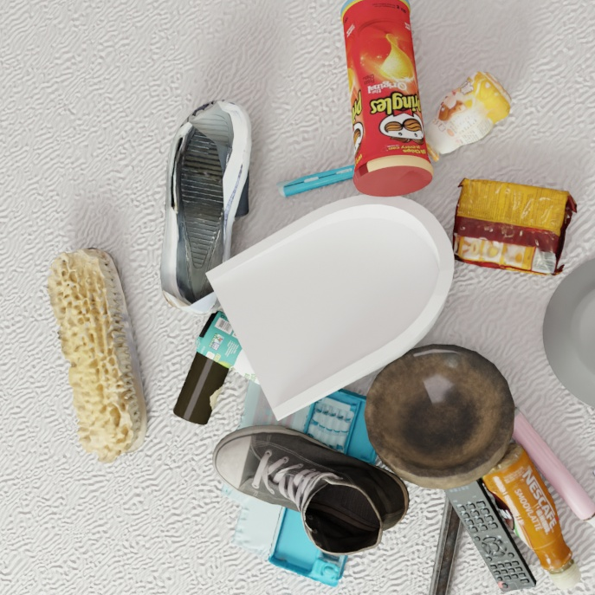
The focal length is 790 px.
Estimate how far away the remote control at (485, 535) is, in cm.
90.0
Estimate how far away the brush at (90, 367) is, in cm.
100.6
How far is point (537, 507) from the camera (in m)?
0.860
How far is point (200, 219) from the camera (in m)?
0.939
